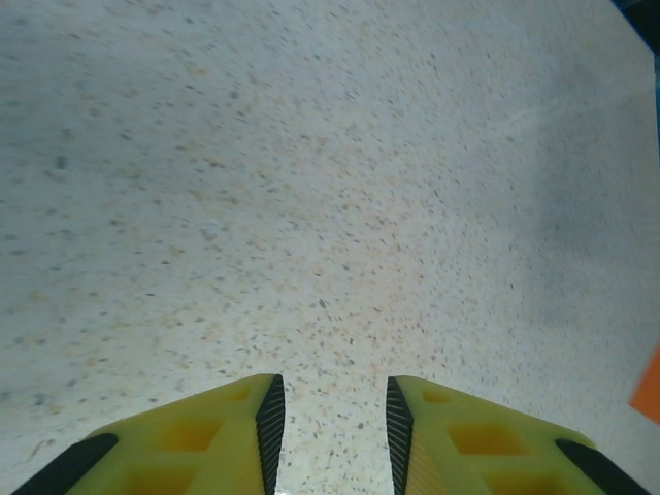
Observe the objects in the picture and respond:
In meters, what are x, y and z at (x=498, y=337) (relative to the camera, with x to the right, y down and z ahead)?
(0.132, 0.071, 0.314)

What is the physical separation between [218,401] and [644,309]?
597 millimetres

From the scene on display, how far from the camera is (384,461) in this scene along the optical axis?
9.26 inches

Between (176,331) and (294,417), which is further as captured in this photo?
(294,417)

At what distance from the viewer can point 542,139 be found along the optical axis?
0.39 metres

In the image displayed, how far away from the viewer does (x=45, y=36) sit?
0.16 metres

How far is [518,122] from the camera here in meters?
0.36

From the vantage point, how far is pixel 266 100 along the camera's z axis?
0.21 m

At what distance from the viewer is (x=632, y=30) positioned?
1.894ft

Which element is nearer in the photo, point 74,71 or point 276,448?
point 276,448

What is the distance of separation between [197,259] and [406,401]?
0.13 meters

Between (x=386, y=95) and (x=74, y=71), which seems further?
(x=386, y=95)

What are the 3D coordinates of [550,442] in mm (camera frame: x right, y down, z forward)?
(34, 30, 61)

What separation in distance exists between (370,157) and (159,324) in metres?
0.16

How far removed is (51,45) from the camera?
15.8 centimetres

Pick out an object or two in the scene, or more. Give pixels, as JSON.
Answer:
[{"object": "plane", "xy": [650, 387]}]

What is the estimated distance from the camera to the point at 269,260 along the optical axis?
0.672 ft

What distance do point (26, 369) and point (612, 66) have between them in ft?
2.19
